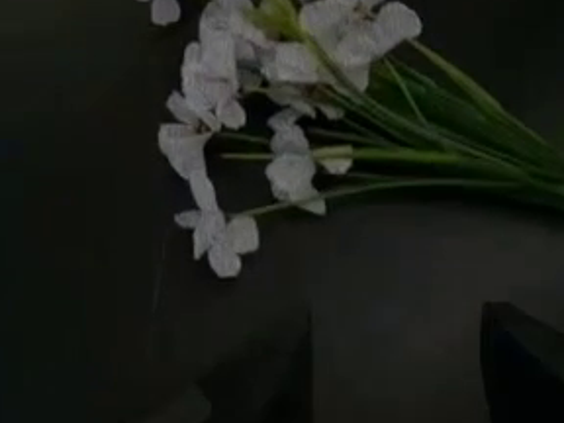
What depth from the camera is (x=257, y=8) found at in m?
0.272

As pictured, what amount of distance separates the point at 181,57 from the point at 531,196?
16.2cm

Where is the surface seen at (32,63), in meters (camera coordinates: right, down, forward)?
(-0.099, -0.059, 0.262)

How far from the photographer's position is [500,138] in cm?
25.5

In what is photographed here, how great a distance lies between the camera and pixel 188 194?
254 millimetres

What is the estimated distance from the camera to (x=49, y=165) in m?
0.249

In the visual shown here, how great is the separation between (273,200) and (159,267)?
5.1 cm

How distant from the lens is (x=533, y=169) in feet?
0.845

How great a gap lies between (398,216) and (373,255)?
0.021 meters

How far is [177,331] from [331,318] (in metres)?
0.058

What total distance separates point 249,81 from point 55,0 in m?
0.092

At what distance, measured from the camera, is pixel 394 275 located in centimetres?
25.5

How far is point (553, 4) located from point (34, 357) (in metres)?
0.291

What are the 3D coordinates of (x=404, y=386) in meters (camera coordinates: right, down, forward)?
(0.048, 0.068, 0.241)

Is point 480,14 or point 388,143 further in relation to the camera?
point 480,14

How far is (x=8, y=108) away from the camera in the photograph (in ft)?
0.834

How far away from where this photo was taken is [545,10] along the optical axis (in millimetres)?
317

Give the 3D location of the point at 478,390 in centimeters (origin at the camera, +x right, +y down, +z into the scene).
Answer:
(7.8, 7.1, 24.4)

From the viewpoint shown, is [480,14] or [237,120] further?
[480,14]

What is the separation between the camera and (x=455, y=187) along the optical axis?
0.273 metres
